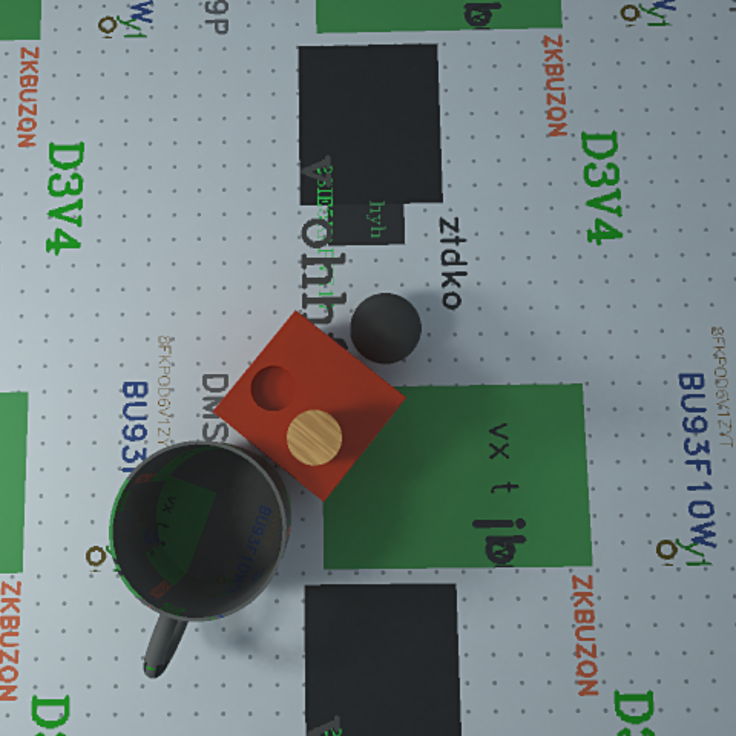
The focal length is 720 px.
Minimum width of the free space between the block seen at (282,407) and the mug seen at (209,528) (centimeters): 0.5
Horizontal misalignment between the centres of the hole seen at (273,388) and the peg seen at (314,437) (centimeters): 3.4
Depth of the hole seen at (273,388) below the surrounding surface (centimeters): 0.8
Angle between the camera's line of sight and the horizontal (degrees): 83
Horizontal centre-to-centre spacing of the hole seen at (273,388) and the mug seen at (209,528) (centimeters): 8.0
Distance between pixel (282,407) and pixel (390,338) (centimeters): 7.7
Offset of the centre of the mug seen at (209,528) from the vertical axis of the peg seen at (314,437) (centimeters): 7.3
